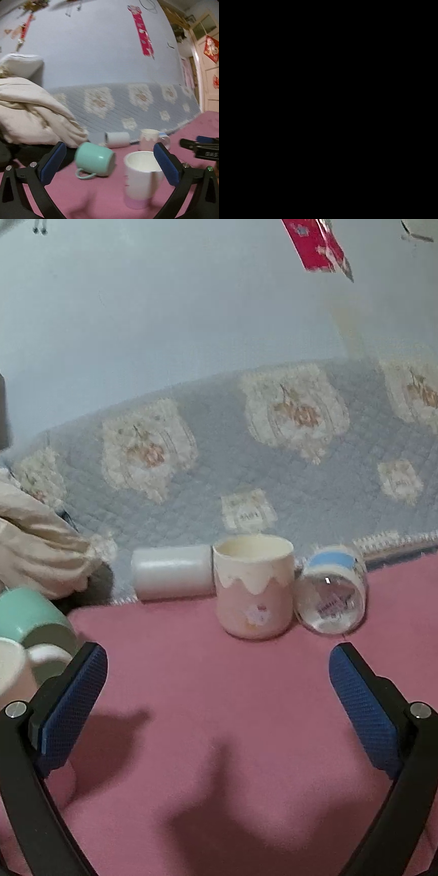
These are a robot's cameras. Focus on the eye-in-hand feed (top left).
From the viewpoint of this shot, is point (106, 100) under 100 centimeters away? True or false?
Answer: True.
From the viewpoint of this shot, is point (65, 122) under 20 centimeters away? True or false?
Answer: False.
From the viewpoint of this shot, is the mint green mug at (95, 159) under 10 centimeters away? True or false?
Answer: False.
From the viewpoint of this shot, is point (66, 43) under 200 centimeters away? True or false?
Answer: True.
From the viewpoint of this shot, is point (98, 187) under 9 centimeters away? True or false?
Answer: False.
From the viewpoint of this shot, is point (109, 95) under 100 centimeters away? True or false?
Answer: True.
